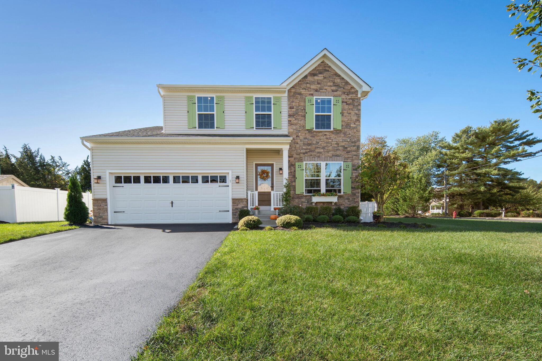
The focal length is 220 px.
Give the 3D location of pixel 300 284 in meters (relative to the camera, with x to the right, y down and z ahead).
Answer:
(0.44, 1.56, 3.28)

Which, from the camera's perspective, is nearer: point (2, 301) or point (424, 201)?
point (2, 301)

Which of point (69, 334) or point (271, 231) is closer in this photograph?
point (69, 334)

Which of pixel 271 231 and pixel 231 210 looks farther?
pixel 231 210

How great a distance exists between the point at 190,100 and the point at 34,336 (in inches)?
425

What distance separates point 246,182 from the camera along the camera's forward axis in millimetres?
10711

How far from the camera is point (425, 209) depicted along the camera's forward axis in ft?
63.1

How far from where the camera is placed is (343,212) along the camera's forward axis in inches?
429

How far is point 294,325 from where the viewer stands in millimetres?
2371

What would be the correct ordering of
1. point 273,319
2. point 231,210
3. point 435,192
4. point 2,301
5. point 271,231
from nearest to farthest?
1. point 273,319
2. point 2,301
3. point 271,231
4. point 231,210
5. point 435,192

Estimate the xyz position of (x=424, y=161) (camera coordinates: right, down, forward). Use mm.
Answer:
(16544, -2084, 23672)

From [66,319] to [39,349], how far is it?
482 mm

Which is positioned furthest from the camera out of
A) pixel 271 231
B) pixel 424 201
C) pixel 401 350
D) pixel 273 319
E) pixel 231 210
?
pixel 424 201

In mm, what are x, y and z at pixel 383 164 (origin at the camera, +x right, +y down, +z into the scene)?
(5188, -744, 10109)

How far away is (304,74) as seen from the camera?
1135 cm

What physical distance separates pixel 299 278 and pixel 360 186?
8.73 metres

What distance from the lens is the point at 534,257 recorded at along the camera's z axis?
464 centimetres

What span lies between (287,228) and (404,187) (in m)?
6.69

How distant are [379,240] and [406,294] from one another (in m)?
3.26

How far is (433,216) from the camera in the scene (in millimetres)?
19375

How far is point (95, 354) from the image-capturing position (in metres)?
2.05

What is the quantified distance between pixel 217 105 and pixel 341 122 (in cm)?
645

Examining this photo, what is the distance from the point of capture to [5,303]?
3045mm
